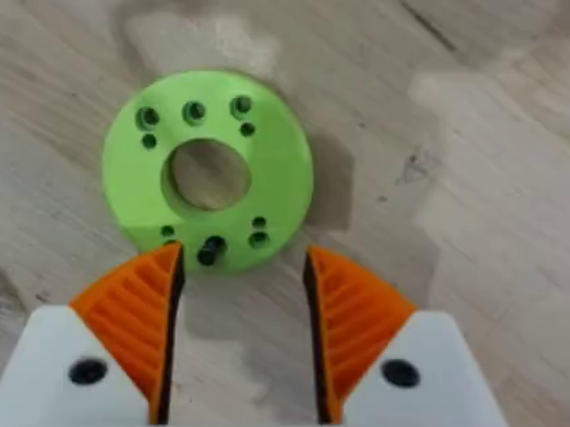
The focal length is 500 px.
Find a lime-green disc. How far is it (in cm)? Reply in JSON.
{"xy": [216, 106], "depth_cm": 19.3}
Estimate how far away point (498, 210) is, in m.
0.222
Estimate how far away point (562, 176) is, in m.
0.214
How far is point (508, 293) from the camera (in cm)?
23.7
